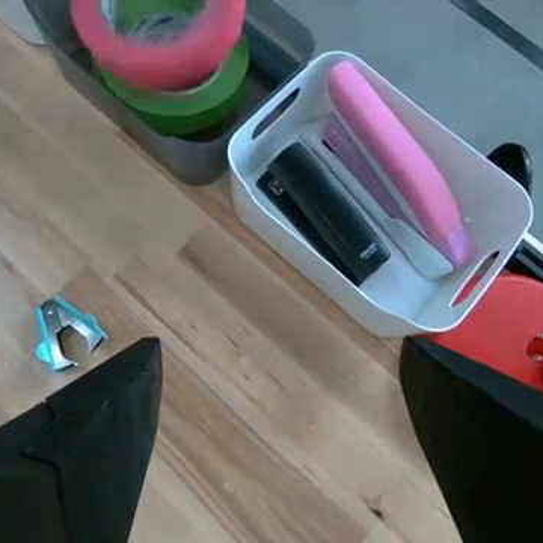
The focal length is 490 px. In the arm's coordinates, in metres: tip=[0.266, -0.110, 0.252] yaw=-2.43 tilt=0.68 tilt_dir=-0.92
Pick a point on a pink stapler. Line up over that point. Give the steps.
Pink stapler: pixel (392, 151)
Going straight down, the gripper lands at: (238, 411)
Gap right in the image ≈ 0.107 m
Gap up in the image ≈ 0.179 m
Image right, in the arm's axes = (cos(yaw), sin(yaw)) = (cos(-2.43), sin(-2.43)) = (-0.757, -0.653)
Image up, in the arm's axes = (-sin(yaw), cos(yaw)) = (0.653, -0.757)
Move = gap right × image right + gap up × image up = 0.107 × (-0.757, -0.653) + 0.179 × (0.653, -0.757) = (0.036, -0.205) m
Target = tip + move = (0.266, -0.110) + (0.036, -0.205) = (0.302, -0.315) m
Distance to move = √(0.036² + (-0.205)²) = 0.208 m
Already lined up (within 0.02 m)? 0.208 ≥ 0.02, so no
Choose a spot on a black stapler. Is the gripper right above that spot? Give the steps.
Black stapler: pixel (325, 204)
Going straight down, the gripper lands at: (238, 411)
Gap right in the image ≈ 0.063 m
Gap up in the image ≈ 0.151 m
Image right, in the arm's axes = (cos(yaw), sin(yaw)) = (cos(-2.43), sin(-2.43)) = (-0.757, -0.653)
Image up, in the arm's axes = (-sin(yaw), cos(yaw)) = (0.653, -0.757)
Move = gap right × image right + gap up × image up = 0.063 × (-0.757, -0.653) + 0.151 × (0.653, -0.757) = (0.051, -0.155) m
Target = tip + move = (0.266, -0.110) + (0.051, -0.155) = (0.317, -0.265) m
Distance to move = √(0.051² + (-0.155)²) = 0.163 m
Lined up (within 0.02 m)? 0.163 ≥ 0.02, so no
